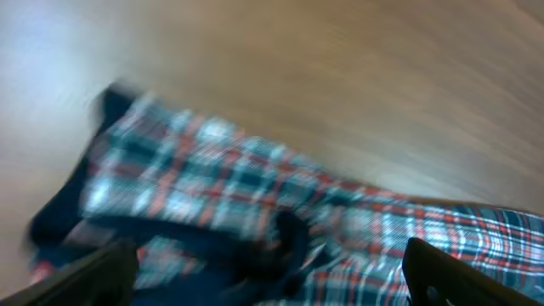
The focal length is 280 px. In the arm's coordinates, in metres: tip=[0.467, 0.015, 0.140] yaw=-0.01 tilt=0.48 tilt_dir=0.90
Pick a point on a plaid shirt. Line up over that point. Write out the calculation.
Plaid shirt: pixel (238, 191)
Where the gripper would land: (218, 178)
Error right in the picture ≈ 0.018 m
Error up in the picture ≈ -0.013 m
Picture right, in the arm's axes = (cos(yaw), sin(yaw)) = (cos(-0.01), sin(-0.01)) = (1.000, -0.010)
Picture up, in the arm's axes = (-sin(yaw), cos(yaw)) = (0.010, 1.000)
Move = error right · picture right + error up · picture up = 0.018 · (1.000, -0.010) + (-0.013) · (0.010, 1.000) = (0.018, -0.013) m
New position = tip + move = (0.467, 0.015) + (0.018, -0.013) = (0.485, 0.002) m
Distance to move = √(0.018² + (-0.013)²) = 0.022 m
Lined up before moving (within 0.02 m)? 0.022 ≥ 0.02, so no
